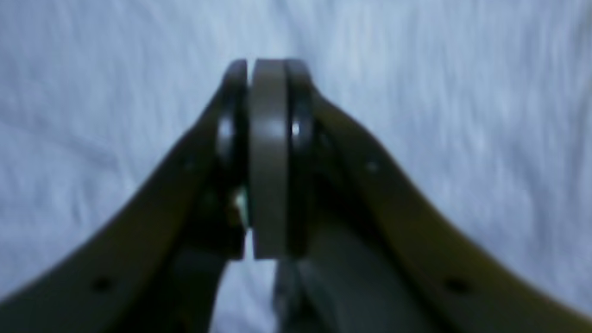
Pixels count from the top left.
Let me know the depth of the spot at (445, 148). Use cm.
Depth: 19.9 cm.

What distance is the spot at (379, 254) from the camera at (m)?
0.072 m from the camera.

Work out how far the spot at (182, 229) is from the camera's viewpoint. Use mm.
70 mm.

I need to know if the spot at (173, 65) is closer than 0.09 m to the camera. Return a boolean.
False

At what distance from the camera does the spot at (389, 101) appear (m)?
That's 0.202 m.

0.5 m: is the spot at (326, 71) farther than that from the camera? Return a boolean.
False

